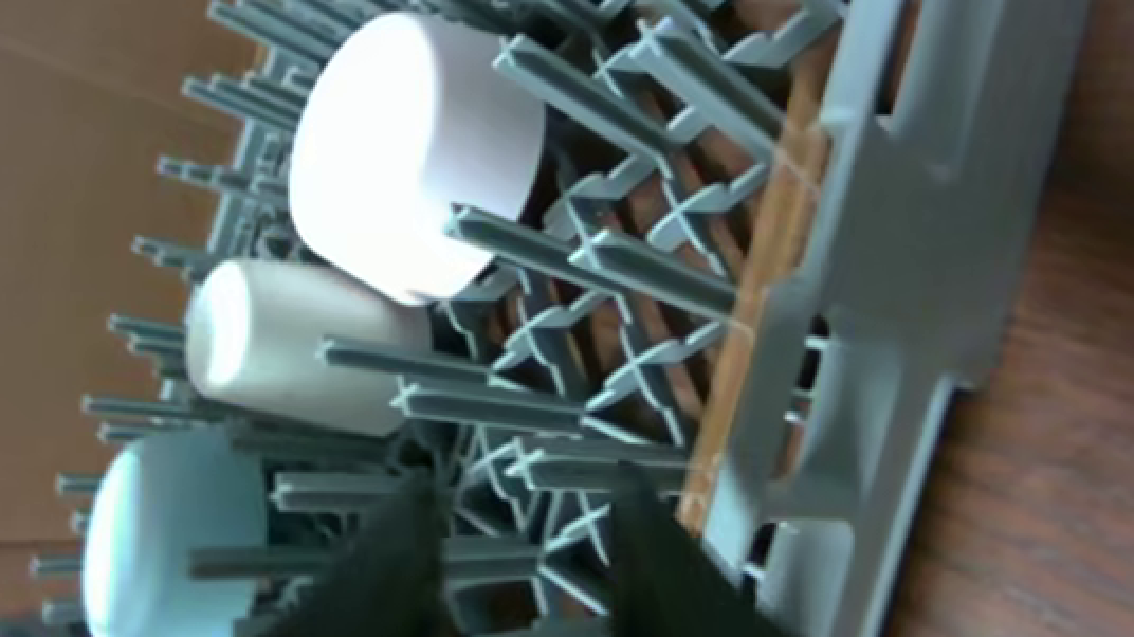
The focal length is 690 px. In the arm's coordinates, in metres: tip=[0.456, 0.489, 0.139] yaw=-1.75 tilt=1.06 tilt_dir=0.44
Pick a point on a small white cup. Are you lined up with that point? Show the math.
Small white cup: at (419, 136)
Spot straight below the gripper: (772, 527)
Gap right in the picture ≈ -0.089 m
Gap up in the picture ≈ 0.120 m
Picture right, in the arm's axes = (cos(yaw), sin(yaw)) = (cos(-1.75), sin(-1.75)) = (-0.178, -0.984)
Picture up, in the arm's axes = (-sin(yaw), cos(yaw)) = (0.984, -0.178)
Move = gap right · picture right + gap up · picture up = -0.089 · (-0.178, -0.984) + 0.120 · (0.984, -0.178) = (0.134, 0.066) m
Goal = tip + move = (0.456, 0.489) + (0.134, 0.066) = (0.590, 0.555) m
Length of the move = √(0.134² + 0.066²) = 0.149 m
Lined up (within 0.02 m)? 0.149 ≥ 0.02, so no
